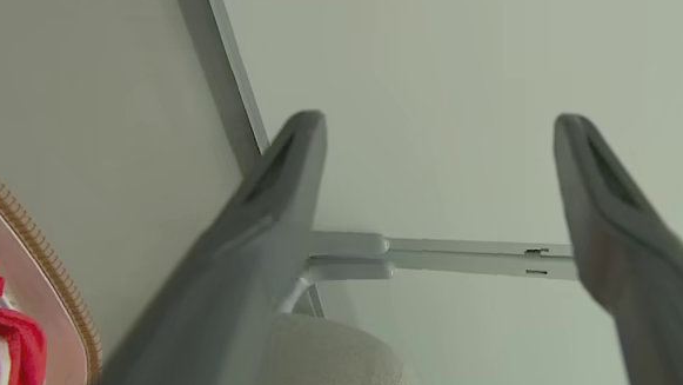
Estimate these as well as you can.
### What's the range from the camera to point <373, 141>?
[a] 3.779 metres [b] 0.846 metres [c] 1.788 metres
b

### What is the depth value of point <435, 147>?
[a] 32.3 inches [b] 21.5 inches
a

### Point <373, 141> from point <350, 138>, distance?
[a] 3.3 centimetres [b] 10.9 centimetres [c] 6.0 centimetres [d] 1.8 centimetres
a

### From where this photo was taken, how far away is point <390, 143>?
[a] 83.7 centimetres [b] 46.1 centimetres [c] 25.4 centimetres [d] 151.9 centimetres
a

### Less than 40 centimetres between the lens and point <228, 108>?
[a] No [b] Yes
a

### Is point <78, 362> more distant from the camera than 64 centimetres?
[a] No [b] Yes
a

